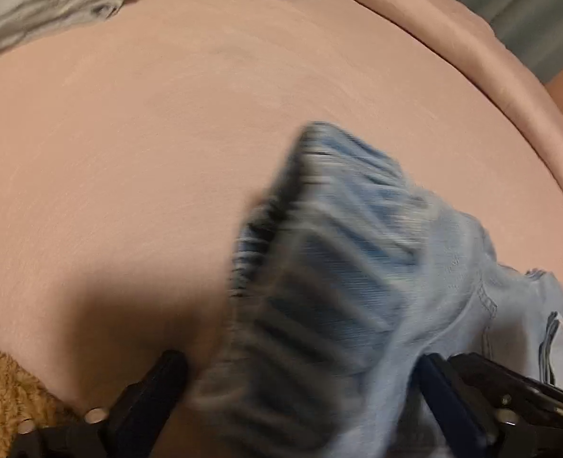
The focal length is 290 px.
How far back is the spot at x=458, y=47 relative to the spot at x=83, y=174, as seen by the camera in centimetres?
The depth of the spot at x=458, y=47 exceeds that of the spot at x=83, y=174 by 26.3 centimeters.

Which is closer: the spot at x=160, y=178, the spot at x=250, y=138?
When the spot at x=160, y=178 and the spot at x=250, y=138 are compared by distance to the camera, the closer is the spot at x=160, y=178.

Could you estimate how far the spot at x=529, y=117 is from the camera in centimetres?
Seen from the camera, the spot at x=529, y=117 lies at a depth of 38.1 centimeters.

